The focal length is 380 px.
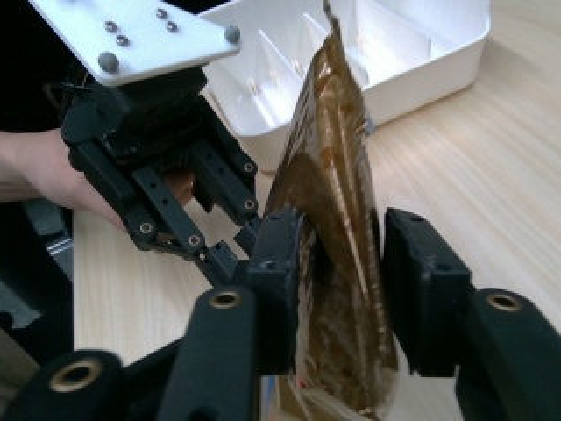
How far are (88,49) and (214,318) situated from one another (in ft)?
0.438

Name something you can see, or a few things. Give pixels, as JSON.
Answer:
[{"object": "pouch", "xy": [328, 192]}]

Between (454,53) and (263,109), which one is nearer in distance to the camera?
(454,53)

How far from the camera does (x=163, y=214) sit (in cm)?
18.6

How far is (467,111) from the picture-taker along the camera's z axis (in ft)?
1.033

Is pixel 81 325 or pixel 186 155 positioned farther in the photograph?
pixel 81 325

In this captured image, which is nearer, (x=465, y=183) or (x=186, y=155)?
(x=186, y=155)

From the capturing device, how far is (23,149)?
0.250m

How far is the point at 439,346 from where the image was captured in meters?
0.073

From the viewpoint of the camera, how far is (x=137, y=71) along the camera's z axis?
6.09 inches

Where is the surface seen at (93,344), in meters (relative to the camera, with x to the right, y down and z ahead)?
(-0.128, 0.092, 0.269)

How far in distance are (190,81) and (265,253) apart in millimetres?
133

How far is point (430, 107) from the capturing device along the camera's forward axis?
1.078 feet

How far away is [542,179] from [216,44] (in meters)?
0.233

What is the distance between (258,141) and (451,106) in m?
0.174

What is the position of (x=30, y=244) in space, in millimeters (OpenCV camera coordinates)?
(-308, 42, 489)

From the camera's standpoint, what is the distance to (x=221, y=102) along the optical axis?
35.0 cm

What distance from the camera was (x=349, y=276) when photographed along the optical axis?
0.083 m
